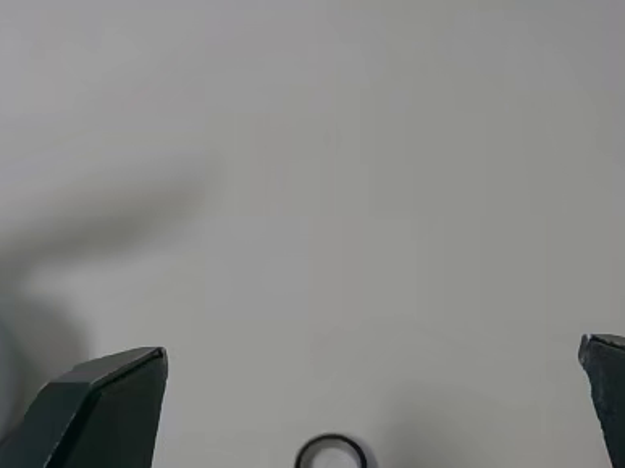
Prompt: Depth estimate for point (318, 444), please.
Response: 6.8 in

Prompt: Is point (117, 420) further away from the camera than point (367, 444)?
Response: no

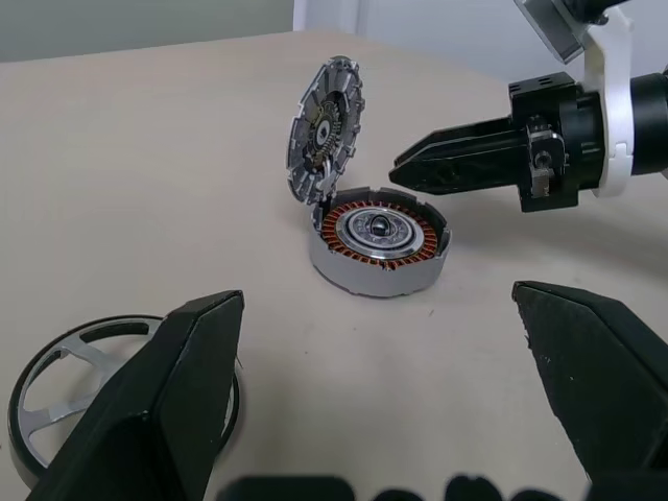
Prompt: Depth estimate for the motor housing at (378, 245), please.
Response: 9.5 in

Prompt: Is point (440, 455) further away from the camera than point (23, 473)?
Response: yes

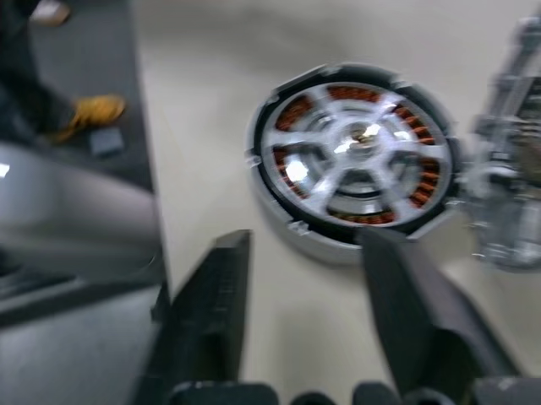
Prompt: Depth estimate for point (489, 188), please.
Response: 4.7 in

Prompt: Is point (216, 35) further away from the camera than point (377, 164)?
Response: yes

